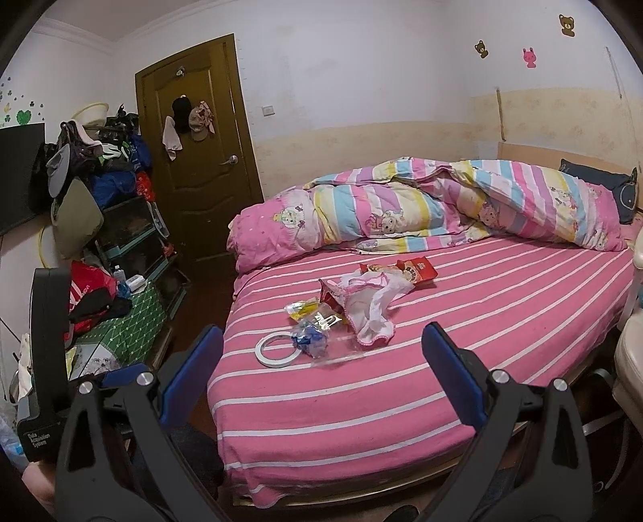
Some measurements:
the depth at the spot at pixel (436, 282)?

About 24.4 in.

How much extra distance from the camera does the spot at pixel (178, 225) have compared with the spot at pixel (515, 291)?

About 51.9 in.

Estimate the camera's range to the spot at pixel (381, 415).

About 13.2 in.

How far is the spot at pixel (212, 394) from the spot at pixel (436, 282)?

About 23.9 in.

Give the depth of the spot at pixel (216, 60) relative to the camera.

About 51.4 in.

Find the depth of the spot at pixel (212, 394).

About 16.3 in.

